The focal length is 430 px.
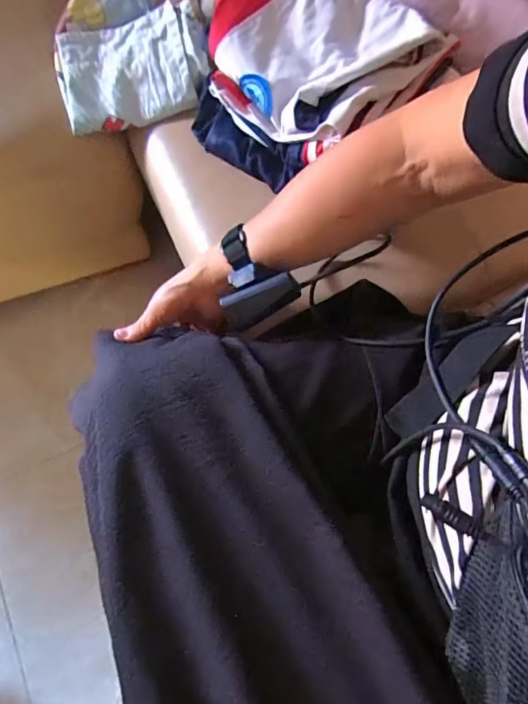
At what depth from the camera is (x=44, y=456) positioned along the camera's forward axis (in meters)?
0.821

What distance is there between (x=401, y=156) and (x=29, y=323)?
797mm

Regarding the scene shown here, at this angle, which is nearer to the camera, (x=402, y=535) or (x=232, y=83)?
(x=402, y=535)

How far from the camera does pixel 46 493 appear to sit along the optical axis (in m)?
0.804

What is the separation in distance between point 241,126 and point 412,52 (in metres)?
0.187

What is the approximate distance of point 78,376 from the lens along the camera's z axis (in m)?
0.884

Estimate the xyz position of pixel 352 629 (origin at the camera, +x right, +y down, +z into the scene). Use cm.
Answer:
(6.2, 19.6, 30.1)

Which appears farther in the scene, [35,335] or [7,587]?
[35,335]

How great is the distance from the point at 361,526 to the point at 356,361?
13.5 cm

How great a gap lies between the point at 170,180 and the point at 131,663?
524 millimetres

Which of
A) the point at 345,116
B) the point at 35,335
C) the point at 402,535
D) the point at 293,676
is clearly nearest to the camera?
the point at 293,676

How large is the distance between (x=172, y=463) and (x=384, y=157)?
28.0cm

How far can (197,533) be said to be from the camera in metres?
0.324

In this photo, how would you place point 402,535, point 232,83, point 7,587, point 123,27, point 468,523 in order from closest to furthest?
point 468,523, point 402,535, point 232,83, point 123,27, point 7,587

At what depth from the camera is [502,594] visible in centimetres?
26.3

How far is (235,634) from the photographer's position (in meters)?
0.300

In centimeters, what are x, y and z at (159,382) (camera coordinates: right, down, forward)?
(-8.7, 2.6, 35.5)

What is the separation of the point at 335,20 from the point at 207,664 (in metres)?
0.572

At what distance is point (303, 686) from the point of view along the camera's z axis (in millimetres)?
287

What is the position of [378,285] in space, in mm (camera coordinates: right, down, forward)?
(125, -73, 474)

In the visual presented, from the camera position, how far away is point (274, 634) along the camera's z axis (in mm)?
301

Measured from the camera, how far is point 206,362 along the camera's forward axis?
0.358m

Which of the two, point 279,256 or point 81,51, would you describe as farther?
point 81,51
